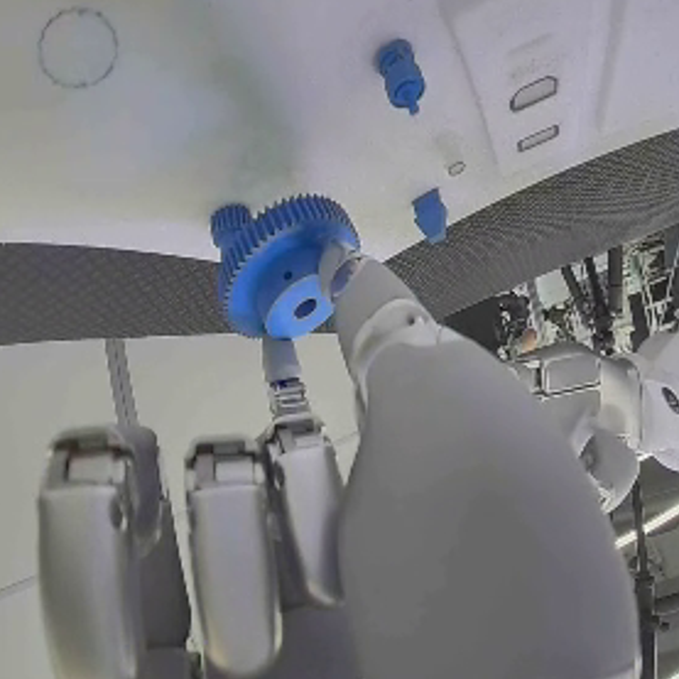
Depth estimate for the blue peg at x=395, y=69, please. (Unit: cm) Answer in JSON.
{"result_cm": 10.3}
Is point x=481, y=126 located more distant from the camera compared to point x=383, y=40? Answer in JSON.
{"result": true}
